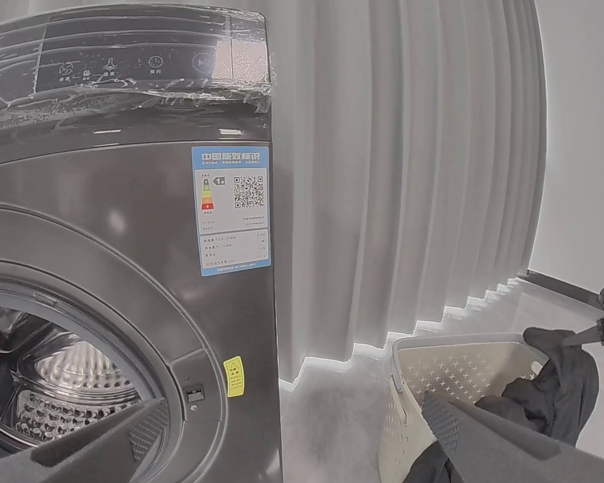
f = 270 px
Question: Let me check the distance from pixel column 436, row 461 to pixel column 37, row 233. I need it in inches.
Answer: 21.8 inches

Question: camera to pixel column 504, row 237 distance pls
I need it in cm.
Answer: 142.5 centimeters

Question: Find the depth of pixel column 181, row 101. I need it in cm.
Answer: 18.3 centimeters

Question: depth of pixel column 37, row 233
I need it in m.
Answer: 0.158 meters

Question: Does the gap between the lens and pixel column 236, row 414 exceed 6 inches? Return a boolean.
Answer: true

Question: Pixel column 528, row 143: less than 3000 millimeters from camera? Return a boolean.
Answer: true

